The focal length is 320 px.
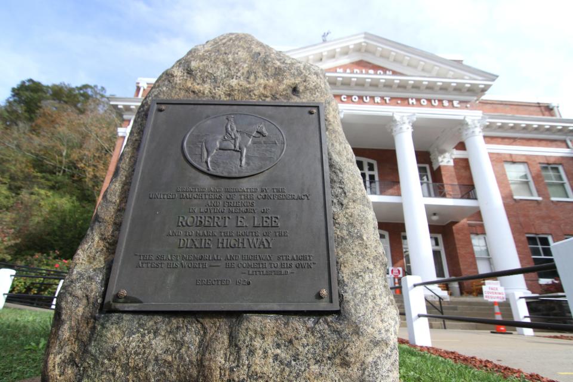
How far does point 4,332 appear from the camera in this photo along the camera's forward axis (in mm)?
4047

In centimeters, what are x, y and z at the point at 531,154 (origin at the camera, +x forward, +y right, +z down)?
(1919, 1469, -216)

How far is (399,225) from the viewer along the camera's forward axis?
1808 cm

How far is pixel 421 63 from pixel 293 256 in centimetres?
1852

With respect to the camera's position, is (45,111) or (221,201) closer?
(221,201)

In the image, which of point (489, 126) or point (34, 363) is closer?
point (34, 363)

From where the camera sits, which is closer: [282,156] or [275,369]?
[275,369]

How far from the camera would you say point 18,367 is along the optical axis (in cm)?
289

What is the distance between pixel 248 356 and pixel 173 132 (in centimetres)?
201

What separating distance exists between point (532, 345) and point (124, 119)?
2043 cm

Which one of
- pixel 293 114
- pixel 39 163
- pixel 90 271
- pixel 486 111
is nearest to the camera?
pixel 90 271

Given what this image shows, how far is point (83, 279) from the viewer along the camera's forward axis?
2330 mm

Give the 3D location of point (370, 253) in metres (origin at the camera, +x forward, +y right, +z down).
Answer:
(2.46, 0.65, 0.48)

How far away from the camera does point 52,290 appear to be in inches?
434

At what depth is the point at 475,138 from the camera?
627 inches

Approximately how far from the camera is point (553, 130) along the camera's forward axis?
63.9ft

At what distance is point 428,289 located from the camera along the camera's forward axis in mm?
12289

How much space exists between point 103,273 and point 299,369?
61.7 inches

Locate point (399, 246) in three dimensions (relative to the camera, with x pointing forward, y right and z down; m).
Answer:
(17.48, 6.18, 3.05)

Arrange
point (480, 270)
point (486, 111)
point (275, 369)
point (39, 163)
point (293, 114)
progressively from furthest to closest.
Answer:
point (39, 163) > point (486, 111) > point (480, 270) > point (293, 114) > point (275, 369)

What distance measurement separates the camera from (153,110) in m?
3.07

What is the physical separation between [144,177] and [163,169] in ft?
0.55

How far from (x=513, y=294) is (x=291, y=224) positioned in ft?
26.7
